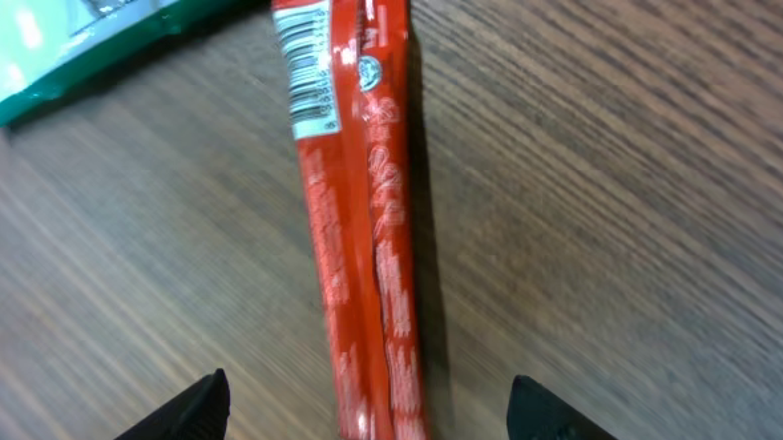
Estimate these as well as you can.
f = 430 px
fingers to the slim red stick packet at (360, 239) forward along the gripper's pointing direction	3 centimeters
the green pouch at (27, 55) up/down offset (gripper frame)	7 centimeters up
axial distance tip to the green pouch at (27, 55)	7 centimeters
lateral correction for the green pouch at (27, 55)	11 centimeters to the left
